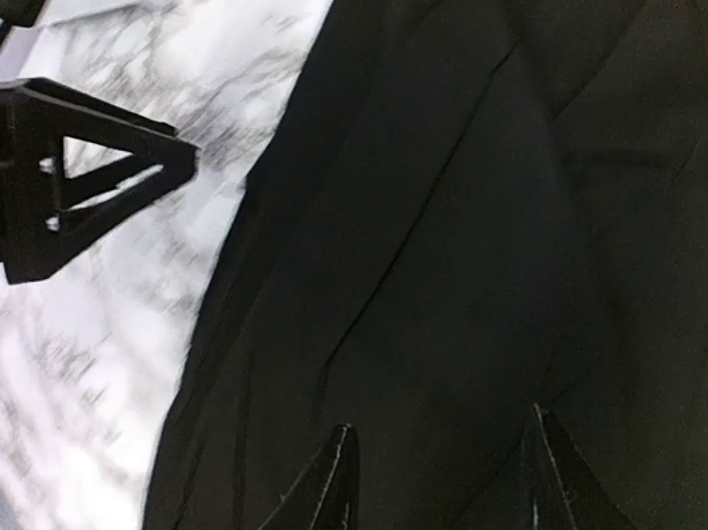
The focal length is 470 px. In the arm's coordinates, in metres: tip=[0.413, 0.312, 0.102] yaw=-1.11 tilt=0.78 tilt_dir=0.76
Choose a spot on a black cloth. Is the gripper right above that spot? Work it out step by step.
Black cloth: pixel (534, 185)
Going straight down, the gripper lands at: (484, 401)
Error right in the picture ≈ 0.024 m
Error up in the picture ≈ 0.083 m
Picture right, in the arm's axes = (cos(yaw), sin(yaw)) = (cos(-1.11), sin(-1.11)) = (0.445, -0.896)
Picture up, in the arm's axes = (-sin(yaw), cos(yaw)) = (0.896, 0.445)
Move = error right × picture right + error up × picture up = 0.024 × (0.445, -0.896) + 0.083 × (0.896, 0.445) = (0.085, 0.015) m
Goal = tip + move = (0.413, 0.312) + (0.085, 0.015) = (0.498, 0.327) m
Length of the move = √(0.085² + 0.015²) = 0.086 m
Lined up (within 0.02 m)? 0.086 ≥ 0.02, so no
